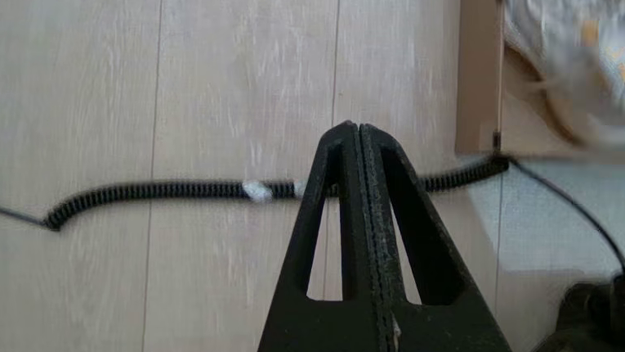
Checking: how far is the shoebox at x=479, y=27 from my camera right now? The camera is 22.7 inches from the shoebox at x=479, y=27.
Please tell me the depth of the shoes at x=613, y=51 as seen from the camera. The camera is 20.9 inches from the shoes at x=613, y=51.
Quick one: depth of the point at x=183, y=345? Roughly 25.1 inches from the viewpoint.
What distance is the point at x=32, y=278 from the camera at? I'd estimate 24.9 inches.
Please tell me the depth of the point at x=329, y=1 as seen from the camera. Depth: 25.0 inches.
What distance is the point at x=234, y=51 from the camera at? Roughly 24.9 inches.
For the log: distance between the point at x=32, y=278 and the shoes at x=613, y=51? My estimate is 26.8 inches.
